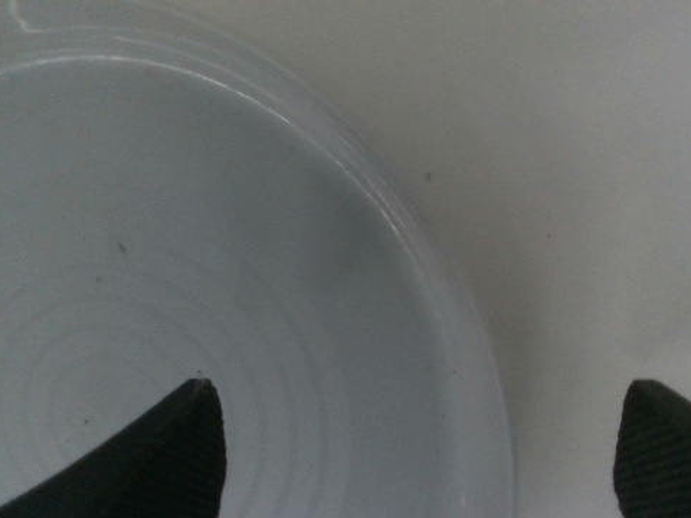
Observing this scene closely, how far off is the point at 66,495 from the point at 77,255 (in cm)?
8.8

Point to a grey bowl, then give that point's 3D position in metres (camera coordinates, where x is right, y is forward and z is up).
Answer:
[141,289], at (-0.047, 0.155, -0.007)

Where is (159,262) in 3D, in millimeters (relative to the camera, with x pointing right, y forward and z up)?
(-43, 152, -1)

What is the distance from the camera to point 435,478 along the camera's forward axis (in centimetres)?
14.1

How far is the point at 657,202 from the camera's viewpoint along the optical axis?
0.409ft

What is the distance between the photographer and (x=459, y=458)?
0.451 ft

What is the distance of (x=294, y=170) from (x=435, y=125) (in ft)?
0.101

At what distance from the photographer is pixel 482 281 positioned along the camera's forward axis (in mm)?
134

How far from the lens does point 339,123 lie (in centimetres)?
13.4

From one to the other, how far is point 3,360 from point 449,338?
11.4cm

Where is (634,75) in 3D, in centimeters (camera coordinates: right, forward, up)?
(5.5, 12.3, 3.5)

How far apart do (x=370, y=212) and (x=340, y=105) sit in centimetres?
2.3

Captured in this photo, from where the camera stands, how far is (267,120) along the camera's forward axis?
0.450ft

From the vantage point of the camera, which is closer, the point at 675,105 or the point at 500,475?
the point at 675,105

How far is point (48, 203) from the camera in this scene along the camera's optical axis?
0.158 m

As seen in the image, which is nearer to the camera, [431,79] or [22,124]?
[431,79]

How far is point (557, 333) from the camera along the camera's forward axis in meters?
0.134
